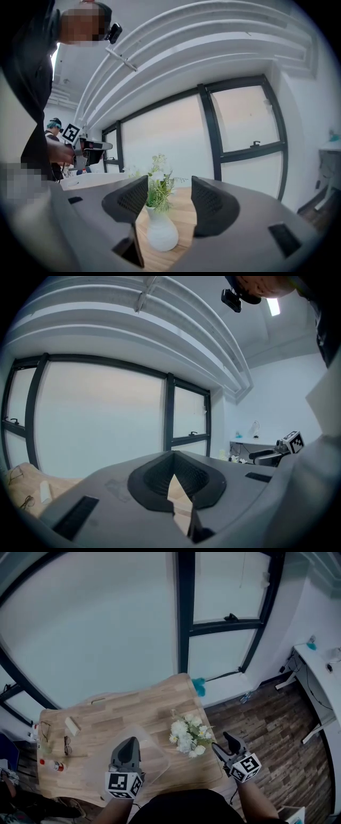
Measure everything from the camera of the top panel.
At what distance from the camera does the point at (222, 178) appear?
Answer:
about 0.721 meters
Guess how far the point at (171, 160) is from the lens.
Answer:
about 1.015 meters
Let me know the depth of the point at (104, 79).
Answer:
about 0.711 meters
